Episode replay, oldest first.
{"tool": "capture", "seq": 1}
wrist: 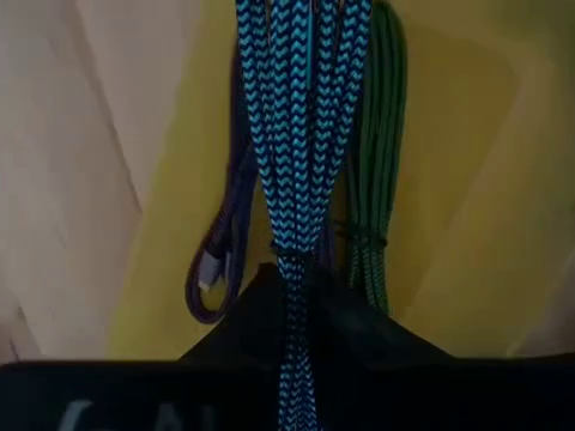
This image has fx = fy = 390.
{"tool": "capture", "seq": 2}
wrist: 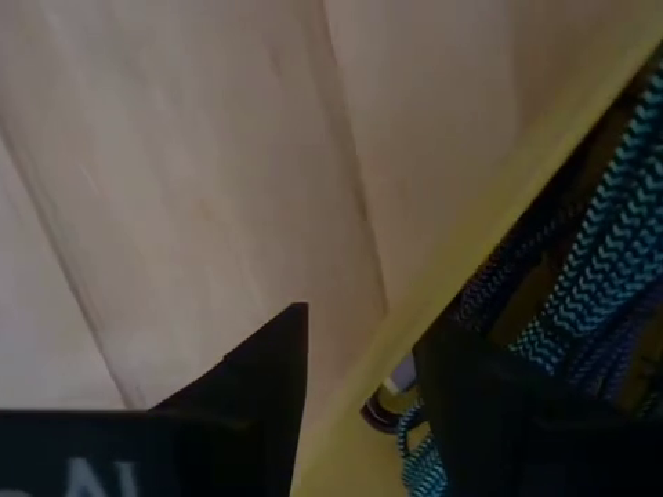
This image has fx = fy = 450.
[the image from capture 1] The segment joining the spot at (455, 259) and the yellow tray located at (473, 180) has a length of 4.1cm.
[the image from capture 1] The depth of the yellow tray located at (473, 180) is 19.5cm.
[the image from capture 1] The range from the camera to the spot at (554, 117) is 18.6cm.
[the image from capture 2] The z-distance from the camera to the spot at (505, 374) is 7.0cm.
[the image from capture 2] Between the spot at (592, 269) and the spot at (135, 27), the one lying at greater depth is the spot at (135, 27).
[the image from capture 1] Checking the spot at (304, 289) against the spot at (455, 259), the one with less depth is the spot at (304, 289).
